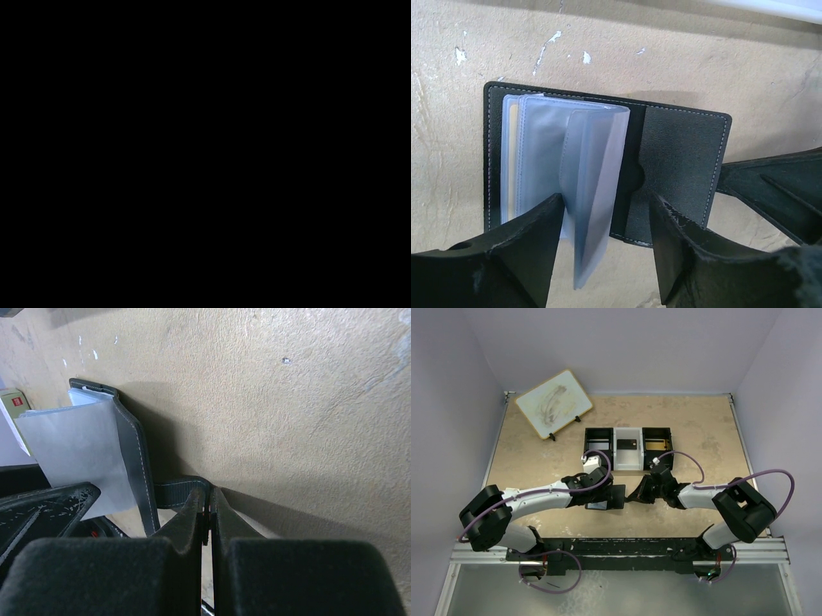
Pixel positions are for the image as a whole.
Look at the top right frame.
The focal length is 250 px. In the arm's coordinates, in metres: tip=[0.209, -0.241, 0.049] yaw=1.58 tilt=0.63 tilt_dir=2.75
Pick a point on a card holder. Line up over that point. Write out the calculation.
Card holder: pixel (680, 160)
Going straight down, the gripper lands at: (605, 198)
Offset right in the picture ≈ 0.050 m
Offset up in the picture ≈ 0.019 m
Picture right, in the arm's axes = (cos(yaw), sin(yaw)) = (cos(1.58), sin(1.58)) = (-0.009, 1.000)
Picture up, in the arm's axes = (-sin(yaw), cos(yaw)) = (-1.000, -0.009)
Move = offset right * picture right + offset up * picture up = 0.050 * (-0.009, 1.000) + 0.019 * (-1.000, -0.009) = (-0.019, 0.050) m
Goal = tip + move = (0.209, -0.241) + (-0.019, 0.050) = (0.190, -0.191) m
Distance to move = sqrt((-0.019)^2 + 0.050^2) = 0.053 m
Already lined up (within 0.02 m)? 0.053 >= 0.02, so no
